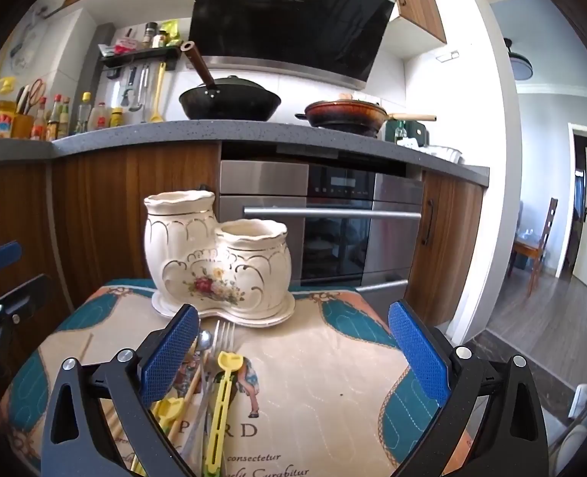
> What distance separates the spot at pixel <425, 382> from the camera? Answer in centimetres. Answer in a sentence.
The estimated depth of the spot at pixel <425, 382> from the camera is 6.6 centimetres.
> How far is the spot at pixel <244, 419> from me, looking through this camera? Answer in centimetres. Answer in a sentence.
From where the picture was taken, the spot at pixel <244, 419> is about 14.1 centimetres away.
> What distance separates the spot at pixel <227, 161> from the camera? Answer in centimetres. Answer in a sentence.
The distance between the lens and the spot at pixel <227, 161> is 46.9 centimetres.
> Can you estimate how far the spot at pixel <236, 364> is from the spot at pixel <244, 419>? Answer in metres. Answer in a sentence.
The spot at pixel <236, 364> lies at a distance from the spot at pixel <244, 419> of about 0.064 metres.
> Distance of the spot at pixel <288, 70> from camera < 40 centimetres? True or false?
False
